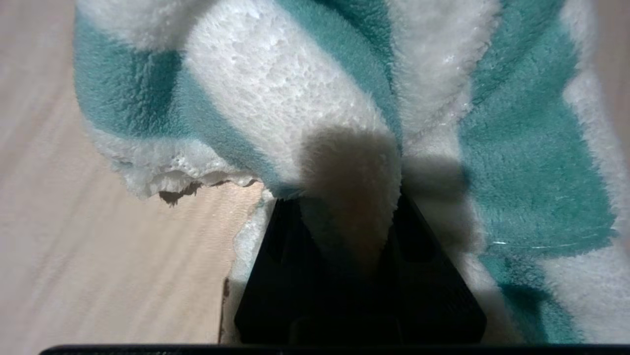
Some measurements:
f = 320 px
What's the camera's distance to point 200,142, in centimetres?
10 centimetres.

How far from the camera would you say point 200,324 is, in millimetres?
128 millimetres.

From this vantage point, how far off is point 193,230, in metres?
0.13 metres.

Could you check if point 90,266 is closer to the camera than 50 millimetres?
No.

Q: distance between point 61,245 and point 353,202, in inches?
5 inches.

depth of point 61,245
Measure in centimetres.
13 centimetres.

